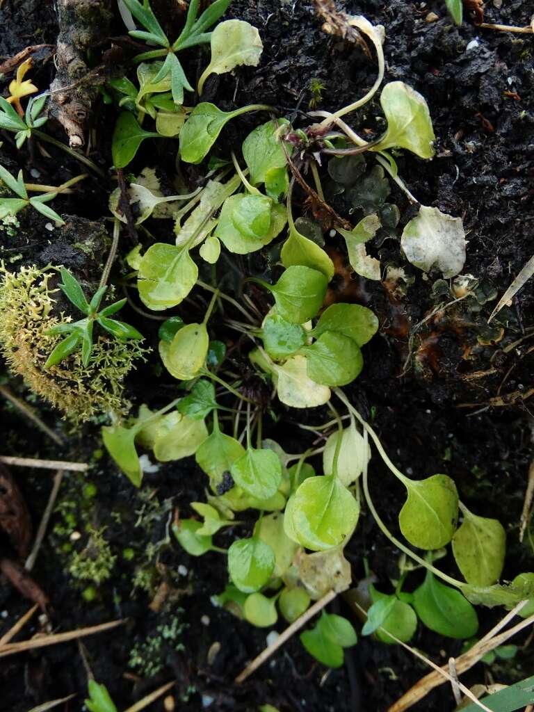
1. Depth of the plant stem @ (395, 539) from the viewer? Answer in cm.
13.8 cm
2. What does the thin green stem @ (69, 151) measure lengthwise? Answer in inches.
0.6 in
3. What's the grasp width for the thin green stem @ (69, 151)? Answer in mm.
1 mm
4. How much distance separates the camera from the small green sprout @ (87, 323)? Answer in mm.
122 mm
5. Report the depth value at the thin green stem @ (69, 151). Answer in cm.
13.0 cm
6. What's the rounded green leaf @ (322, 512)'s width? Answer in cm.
1.3 cm
